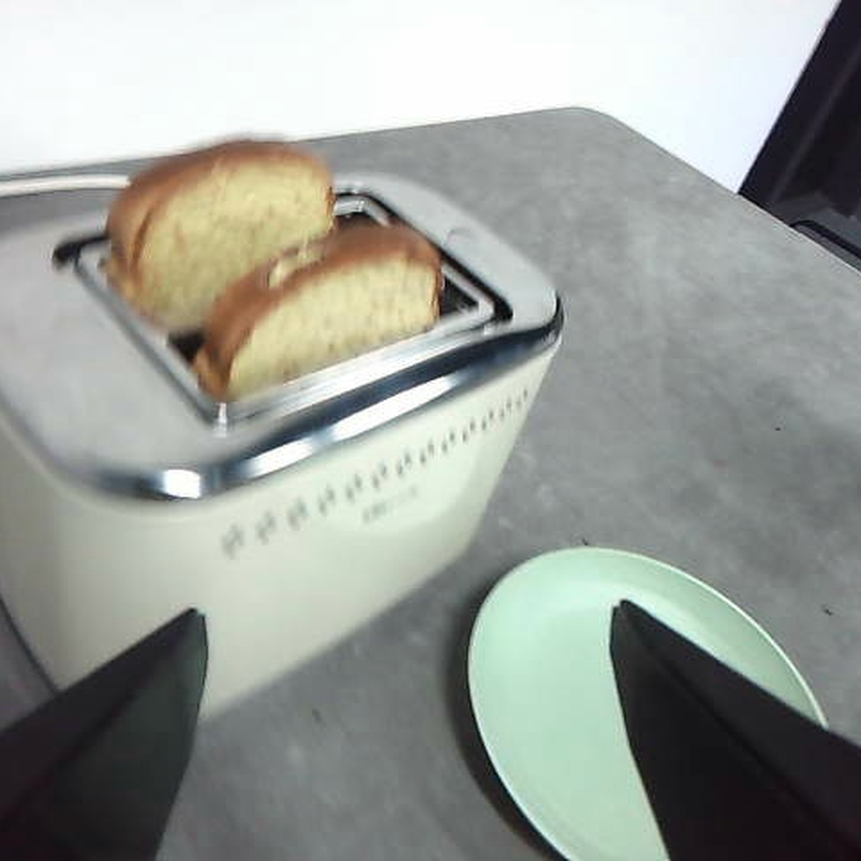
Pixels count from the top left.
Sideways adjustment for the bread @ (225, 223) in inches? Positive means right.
-3.0
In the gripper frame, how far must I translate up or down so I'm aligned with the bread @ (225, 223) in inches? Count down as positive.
-1.3
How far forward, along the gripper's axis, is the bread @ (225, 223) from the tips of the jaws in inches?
9.3
